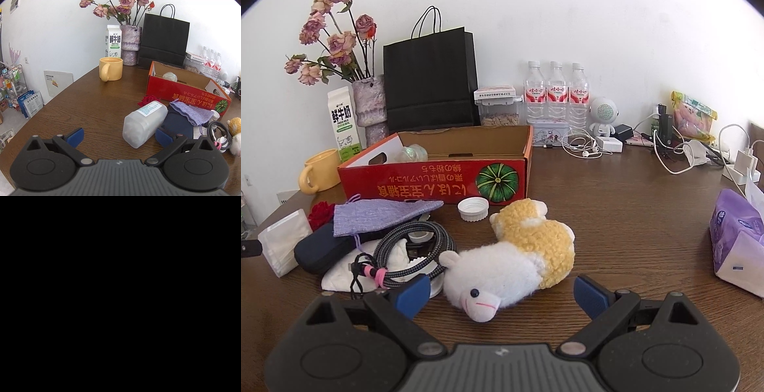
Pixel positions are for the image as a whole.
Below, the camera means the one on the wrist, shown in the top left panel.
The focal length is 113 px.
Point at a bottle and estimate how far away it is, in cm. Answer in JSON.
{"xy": [144, 122], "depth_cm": 16.8}
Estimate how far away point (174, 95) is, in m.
0.323
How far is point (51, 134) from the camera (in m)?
0.205
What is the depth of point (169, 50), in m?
0.526
